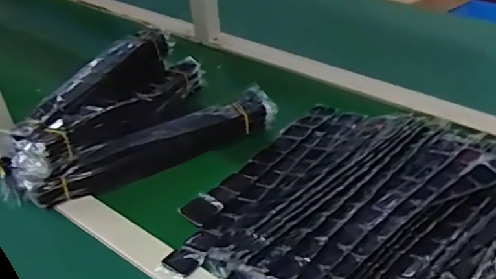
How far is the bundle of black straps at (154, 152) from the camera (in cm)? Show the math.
Edge pixels: (31, 195), (273, 102)
Actual size ≈ 35.8 cm
Apparent size = √((273 - 31)² + (195 - 102)²) = 259 px
Focal length ≈ 510 px
Depth = focal length · actual size / apparent size = 510 · 35.8 / 259 = 70.5 cm
